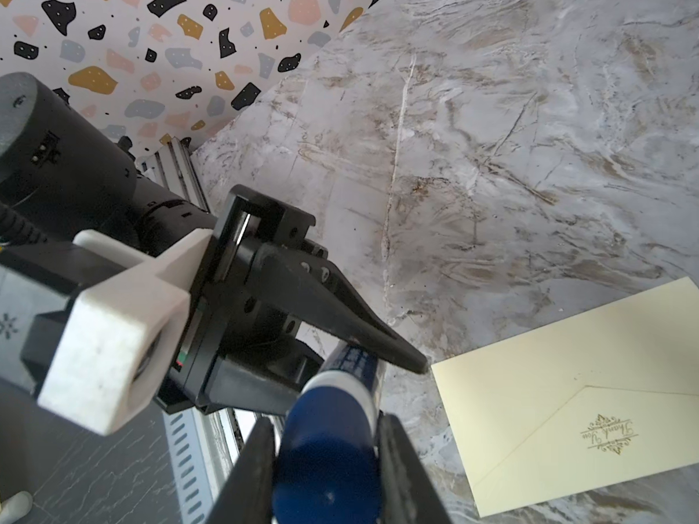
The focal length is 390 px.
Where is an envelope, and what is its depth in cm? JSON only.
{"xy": [631, 392], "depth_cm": 29.8}
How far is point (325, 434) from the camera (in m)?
0.084
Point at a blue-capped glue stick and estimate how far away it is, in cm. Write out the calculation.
Pixel: (326, 471)
Edges: (280, 447), (374, 449)
Span in pixels = sqrt((374 - 280)**2 + (449 - 447)**2) = 94 px
Real span ~ 2.0 cm
Depth = focal length * real span / span in pixels = 390 * 2.0 / 94 = 8.3 cm
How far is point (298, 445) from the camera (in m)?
0.084
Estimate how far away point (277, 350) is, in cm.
19.5
